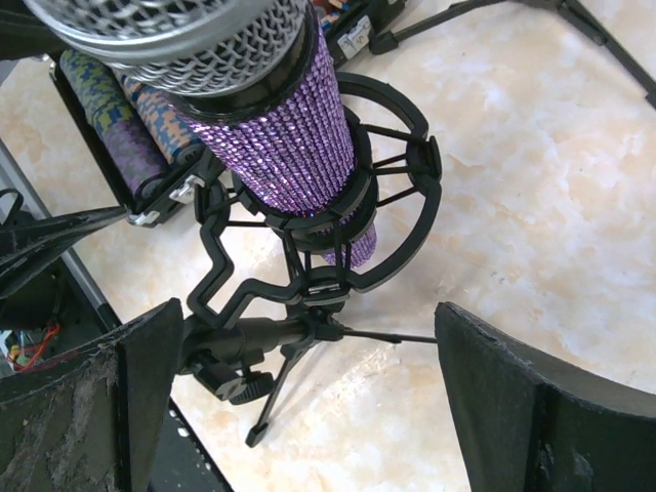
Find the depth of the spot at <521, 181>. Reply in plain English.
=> Close to 0.313 m.
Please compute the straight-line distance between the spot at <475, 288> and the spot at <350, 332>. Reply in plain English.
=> Estimated: 0.093 m.
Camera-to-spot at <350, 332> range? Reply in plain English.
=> That's 0.312 m.
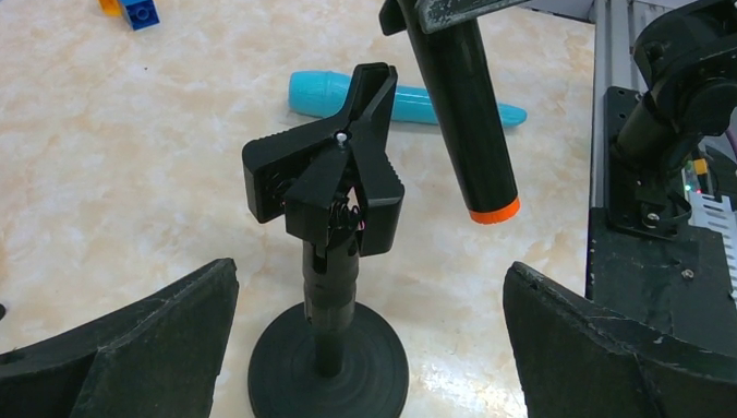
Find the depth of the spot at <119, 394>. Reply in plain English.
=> Close to 0.081 m.
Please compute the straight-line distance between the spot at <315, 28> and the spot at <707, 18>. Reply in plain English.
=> Estimated: 0.392 m.
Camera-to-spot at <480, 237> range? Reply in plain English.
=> That's 0.406 m.
